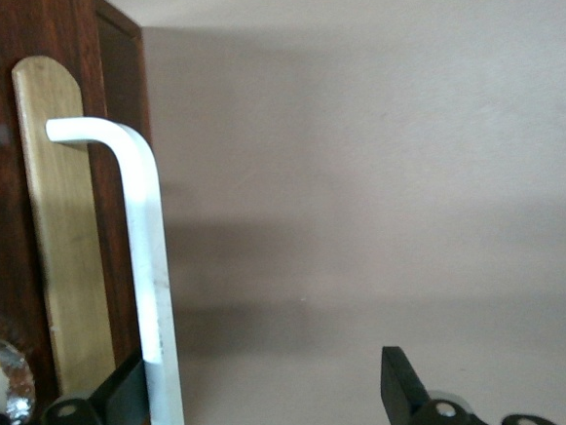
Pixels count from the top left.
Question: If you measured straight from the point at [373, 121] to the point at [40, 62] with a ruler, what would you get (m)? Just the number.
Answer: 0.192

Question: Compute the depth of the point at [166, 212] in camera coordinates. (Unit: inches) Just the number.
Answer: 11.4

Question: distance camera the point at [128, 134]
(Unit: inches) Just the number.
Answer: 4.8

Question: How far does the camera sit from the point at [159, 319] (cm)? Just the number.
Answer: 12.5

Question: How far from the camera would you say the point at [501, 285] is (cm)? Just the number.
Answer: 25.5

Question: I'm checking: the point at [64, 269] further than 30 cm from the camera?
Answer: no

